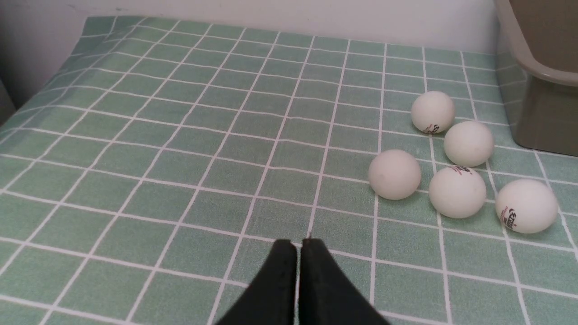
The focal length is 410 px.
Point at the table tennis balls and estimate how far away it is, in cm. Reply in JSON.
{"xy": [393, 174], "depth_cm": 30.9}
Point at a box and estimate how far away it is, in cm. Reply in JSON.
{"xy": [537, 103], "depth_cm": 34.1}
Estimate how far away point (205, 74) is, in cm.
46.5
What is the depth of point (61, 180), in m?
0.329
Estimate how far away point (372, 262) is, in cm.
28.2
